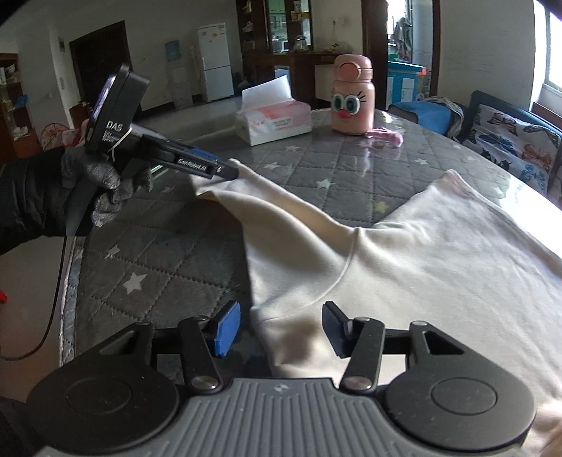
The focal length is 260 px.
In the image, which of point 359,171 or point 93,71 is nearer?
point 359,171

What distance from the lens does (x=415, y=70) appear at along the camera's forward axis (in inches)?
97.68

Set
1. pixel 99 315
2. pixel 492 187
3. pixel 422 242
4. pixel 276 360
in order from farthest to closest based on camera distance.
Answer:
pixel 492 187
pixel 422 242
pixel 99 315
pixel 276 360

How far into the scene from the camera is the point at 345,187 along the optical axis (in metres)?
0.307

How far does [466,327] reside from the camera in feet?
0.520

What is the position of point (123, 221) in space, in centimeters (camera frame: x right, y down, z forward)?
(-20.3, -2.9, 29.6)

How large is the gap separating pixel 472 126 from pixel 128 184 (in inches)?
70.37

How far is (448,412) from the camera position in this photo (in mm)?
41

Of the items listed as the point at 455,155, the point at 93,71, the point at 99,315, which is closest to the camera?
the point at 99,315

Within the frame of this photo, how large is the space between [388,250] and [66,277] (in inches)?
13.61

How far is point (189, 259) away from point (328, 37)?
9.899ft

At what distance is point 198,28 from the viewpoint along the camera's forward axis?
2.920 metres

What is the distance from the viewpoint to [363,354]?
0.071m

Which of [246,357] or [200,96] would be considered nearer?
[246,357]

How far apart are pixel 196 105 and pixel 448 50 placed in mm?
3873

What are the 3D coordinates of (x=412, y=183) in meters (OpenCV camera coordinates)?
(0.175, -0.081, 0.310)

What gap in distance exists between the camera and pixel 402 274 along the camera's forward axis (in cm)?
20.0

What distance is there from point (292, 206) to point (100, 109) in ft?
0.674

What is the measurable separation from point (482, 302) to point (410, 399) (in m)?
0.189

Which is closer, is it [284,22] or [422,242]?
[422,242]

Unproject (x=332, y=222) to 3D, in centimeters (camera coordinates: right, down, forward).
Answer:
(4.6, -1.9, 22.7)

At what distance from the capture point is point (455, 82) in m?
1.327

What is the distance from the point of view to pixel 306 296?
184 millimetres
